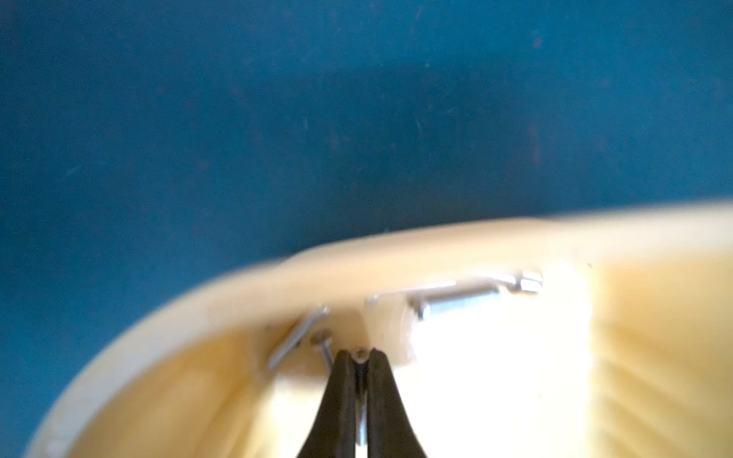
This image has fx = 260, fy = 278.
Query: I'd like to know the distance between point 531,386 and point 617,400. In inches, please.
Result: That's roughly 1.3 inches.
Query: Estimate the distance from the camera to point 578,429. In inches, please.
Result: I'd say 4.4 inches.
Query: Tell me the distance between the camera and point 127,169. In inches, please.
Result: Approximately 3.7 inches.
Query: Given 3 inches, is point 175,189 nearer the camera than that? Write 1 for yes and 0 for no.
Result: 0
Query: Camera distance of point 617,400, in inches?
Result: 4.1 inches from the camera.
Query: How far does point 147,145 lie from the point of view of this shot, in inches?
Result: Around 3.6 inches.
